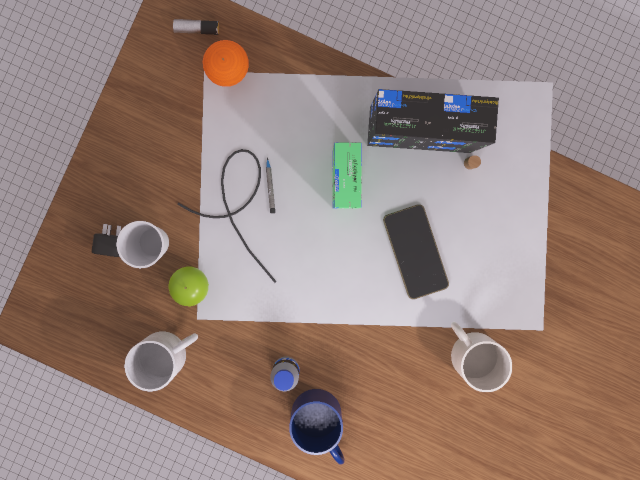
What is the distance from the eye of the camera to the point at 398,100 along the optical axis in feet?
4.054

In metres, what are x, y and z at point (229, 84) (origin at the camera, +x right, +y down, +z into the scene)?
(-0.140, -0.240, 1.405)

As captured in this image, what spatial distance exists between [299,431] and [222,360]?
0.167 m

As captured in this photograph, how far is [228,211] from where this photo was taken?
4.748 feet

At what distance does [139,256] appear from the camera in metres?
1.412

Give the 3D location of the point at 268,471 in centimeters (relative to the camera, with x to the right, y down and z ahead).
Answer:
(-12.0, 53.8, 211.7)

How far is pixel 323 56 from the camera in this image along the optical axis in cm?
144.5

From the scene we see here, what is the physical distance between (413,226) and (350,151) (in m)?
0.219

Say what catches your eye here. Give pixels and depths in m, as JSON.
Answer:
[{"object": "pen", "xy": [270, 187], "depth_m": 1.442}, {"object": "mug", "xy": [480, 361], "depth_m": 1.455}]

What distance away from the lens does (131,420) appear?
211.3 cm

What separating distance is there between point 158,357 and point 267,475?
766mm

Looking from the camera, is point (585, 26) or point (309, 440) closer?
point (309, 440)

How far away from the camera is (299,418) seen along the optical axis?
4.782 feet

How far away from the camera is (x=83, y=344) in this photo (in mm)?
1458

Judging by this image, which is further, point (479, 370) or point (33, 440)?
point (33, 440)

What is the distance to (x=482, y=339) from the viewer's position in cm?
137.6

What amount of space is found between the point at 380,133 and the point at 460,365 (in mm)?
378
